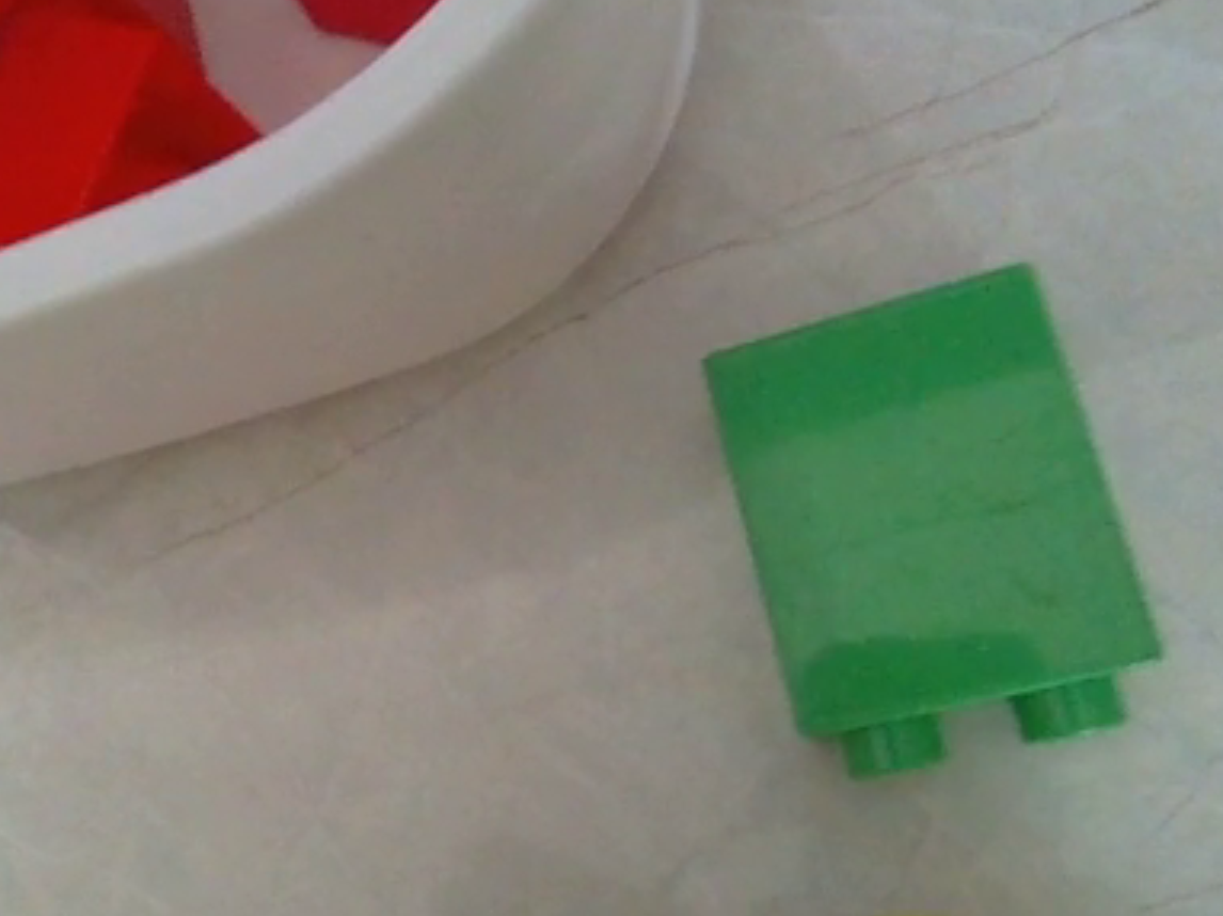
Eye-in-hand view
After spinning the image a half circle, would the white bin at column 401, row 225 lie left or right of centre? Answer: right
Drag the white bin at column 401, row 225 horizontally toward the nearest side edge of the frame. Which of its sides is at the front, left or right? Answer: left
If this photo were flipped top to bottom, which half would the loose green lego at column 930, row 514 appear in, left or right? Answer: right
